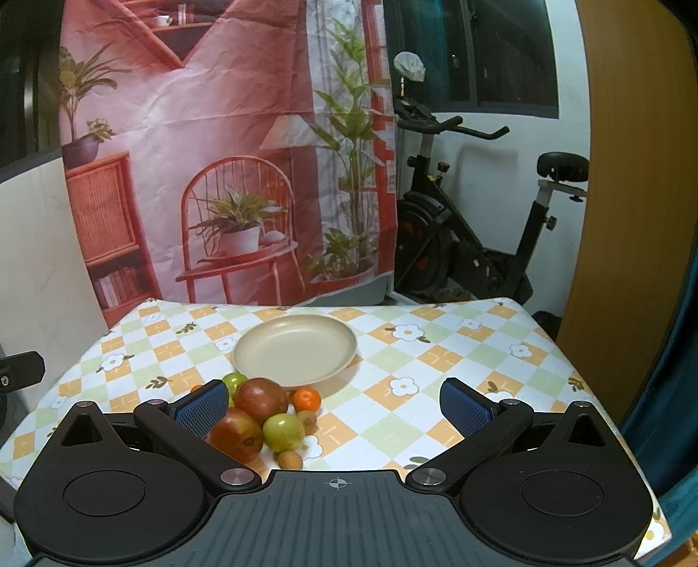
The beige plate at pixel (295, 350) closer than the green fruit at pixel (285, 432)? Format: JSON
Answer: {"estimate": false}
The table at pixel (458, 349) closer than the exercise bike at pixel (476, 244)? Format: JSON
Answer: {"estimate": true}
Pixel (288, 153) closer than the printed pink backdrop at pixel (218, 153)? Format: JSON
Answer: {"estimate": false}
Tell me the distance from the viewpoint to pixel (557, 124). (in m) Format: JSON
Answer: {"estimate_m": 0.950}
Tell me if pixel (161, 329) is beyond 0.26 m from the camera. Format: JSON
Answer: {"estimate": true}
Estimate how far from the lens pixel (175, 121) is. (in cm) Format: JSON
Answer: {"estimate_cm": 77.4}
